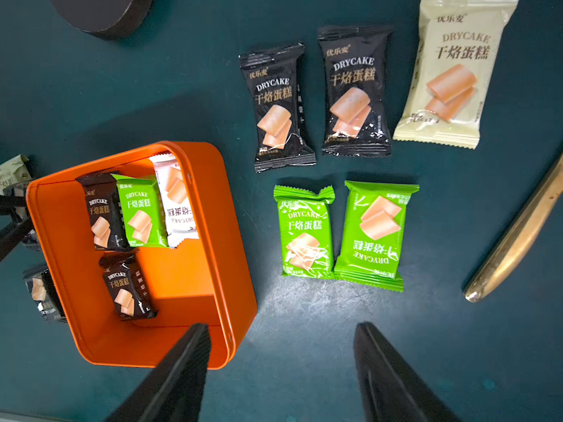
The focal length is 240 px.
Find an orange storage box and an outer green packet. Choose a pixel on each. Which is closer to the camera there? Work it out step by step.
Orange storage box: pixel (196, 275), depth ≈ 26.7 cm
Outer green packet: pixel (303, 207), depth ≈ 20.4 cm
Compare the depths: 20.4 < 26.7
Answer: outer green packet
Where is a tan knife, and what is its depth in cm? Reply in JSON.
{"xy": [514, 244], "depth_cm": 17.4}
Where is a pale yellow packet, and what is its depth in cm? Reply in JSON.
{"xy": [462, 22], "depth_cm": 15.3}
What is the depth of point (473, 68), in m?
0.156
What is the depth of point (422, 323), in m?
0.210
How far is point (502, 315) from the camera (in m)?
0.191
